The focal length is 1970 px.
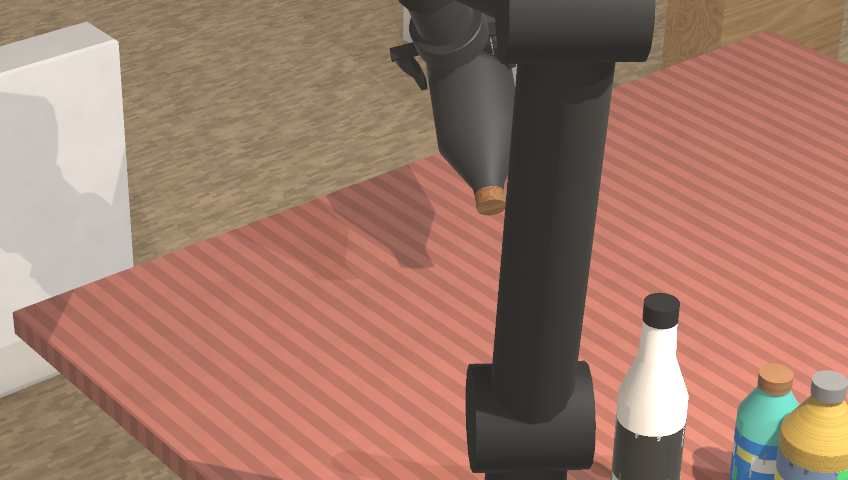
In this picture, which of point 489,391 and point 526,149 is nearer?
point 526,149

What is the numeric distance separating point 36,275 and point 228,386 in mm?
1181

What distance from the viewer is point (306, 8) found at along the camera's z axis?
439.7cm

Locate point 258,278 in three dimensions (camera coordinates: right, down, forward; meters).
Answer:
(-0.176, 0.041, 2.095)

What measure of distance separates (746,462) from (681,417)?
10.0 cm

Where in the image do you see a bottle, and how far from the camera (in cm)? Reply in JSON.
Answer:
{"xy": [652, 400], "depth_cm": 165.5}

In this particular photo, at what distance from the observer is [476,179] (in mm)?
1964

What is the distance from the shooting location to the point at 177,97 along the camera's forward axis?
157.63 inches

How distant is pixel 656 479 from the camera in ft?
5.553

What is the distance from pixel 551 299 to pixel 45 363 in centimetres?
180.2

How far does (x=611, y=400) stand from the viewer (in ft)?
6.276

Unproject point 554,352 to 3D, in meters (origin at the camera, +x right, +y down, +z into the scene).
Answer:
(0.099, 0.085, 1.494)

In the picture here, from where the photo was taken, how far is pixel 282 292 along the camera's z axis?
207.2 centimetres

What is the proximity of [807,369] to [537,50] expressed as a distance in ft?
2.595

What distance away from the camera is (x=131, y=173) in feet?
12.218

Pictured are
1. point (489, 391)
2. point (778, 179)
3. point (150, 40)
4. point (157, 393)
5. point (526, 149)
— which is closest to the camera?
point (526, 149)

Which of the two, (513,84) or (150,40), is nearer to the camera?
(513,84)

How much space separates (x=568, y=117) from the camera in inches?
52.58
